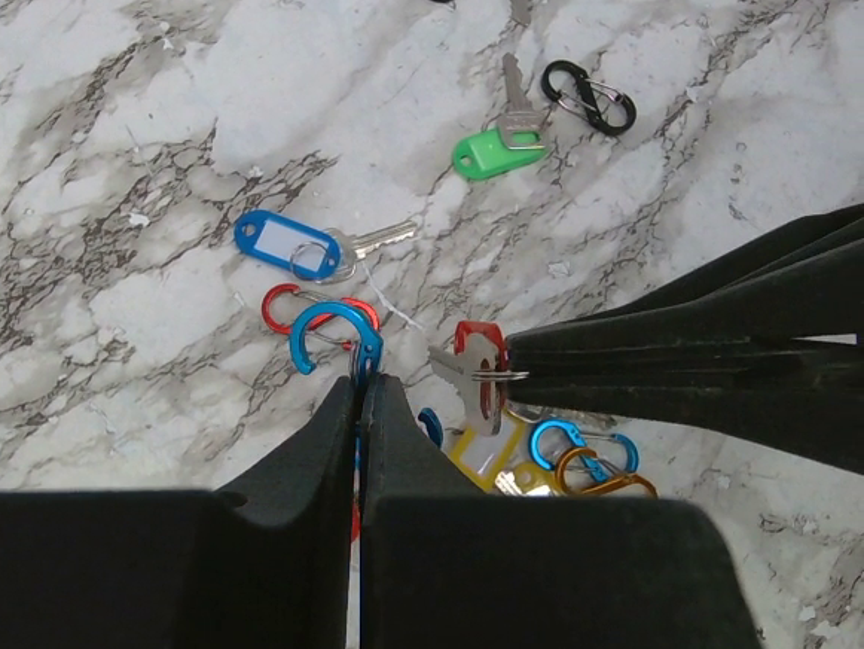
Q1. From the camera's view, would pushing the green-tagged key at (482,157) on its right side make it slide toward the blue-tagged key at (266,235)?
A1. yes

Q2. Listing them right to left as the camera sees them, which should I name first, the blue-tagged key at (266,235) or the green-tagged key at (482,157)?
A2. the green-tagged key

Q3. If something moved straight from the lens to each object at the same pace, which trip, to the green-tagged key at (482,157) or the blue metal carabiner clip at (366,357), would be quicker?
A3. the blue metal carabiner clip

